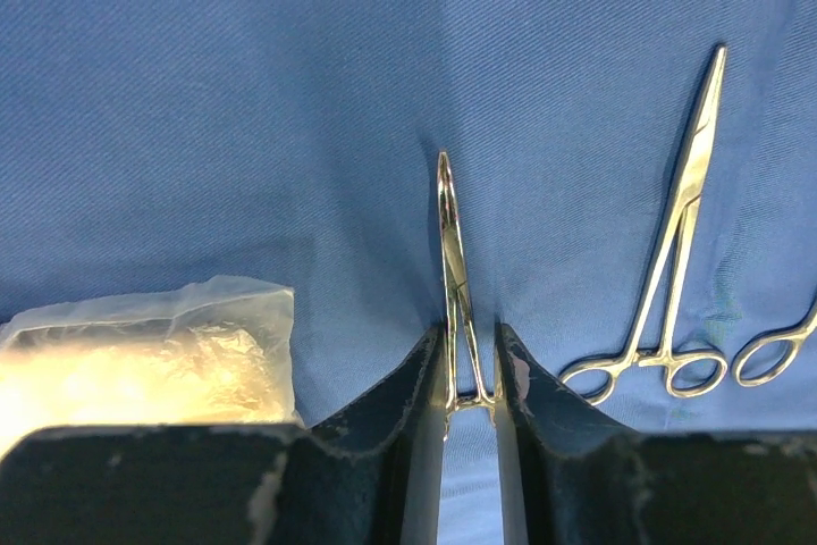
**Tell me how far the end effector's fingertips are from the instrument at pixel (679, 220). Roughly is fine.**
Approximately 68 mm

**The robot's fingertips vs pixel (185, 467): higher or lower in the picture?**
Higher

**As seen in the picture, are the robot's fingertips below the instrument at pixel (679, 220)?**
Yes

